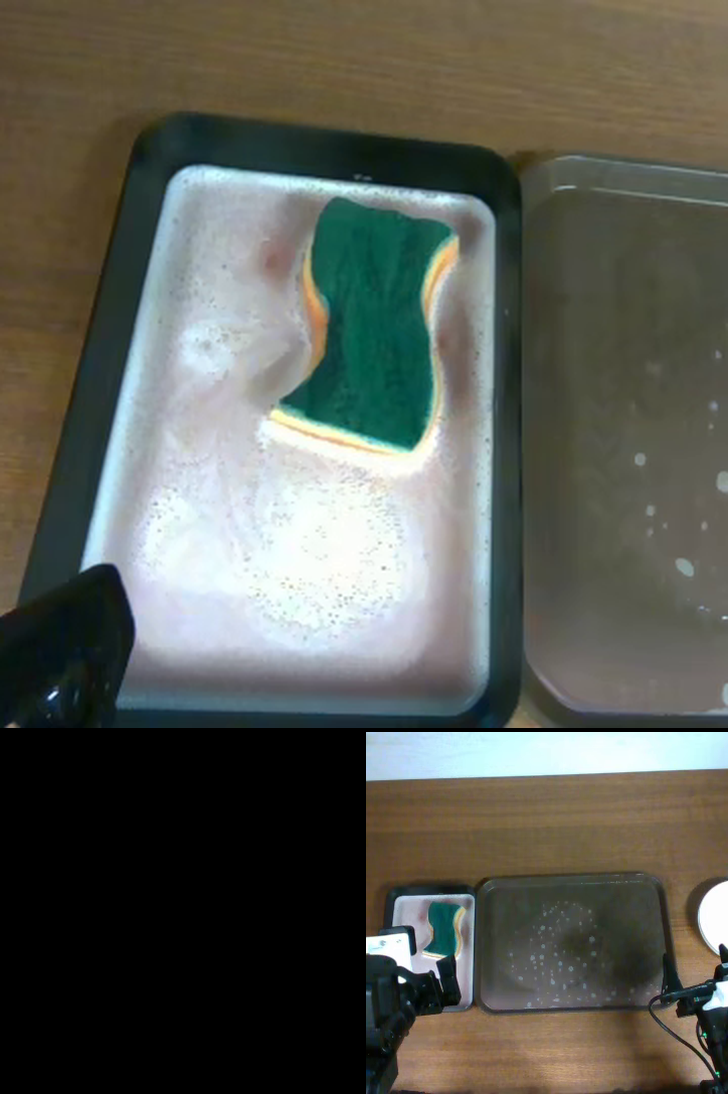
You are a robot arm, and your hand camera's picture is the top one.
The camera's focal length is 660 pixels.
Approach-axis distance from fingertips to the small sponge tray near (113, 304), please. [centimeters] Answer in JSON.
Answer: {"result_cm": 21.8}
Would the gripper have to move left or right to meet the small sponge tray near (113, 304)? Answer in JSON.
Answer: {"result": "left"}
